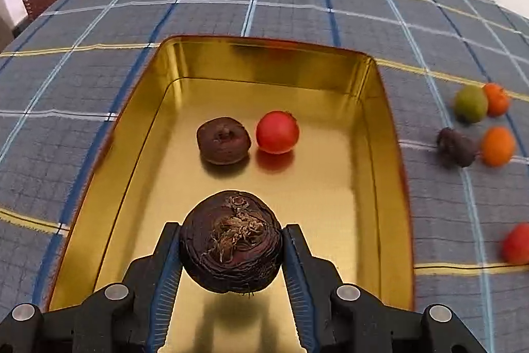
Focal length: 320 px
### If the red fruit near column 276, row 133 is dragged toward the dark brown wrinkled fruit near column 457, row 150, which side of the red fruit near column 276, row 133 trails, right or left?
left

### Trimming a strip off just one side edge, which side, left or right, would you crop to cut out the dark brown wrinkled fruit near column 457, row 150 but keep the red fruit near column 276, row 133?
right

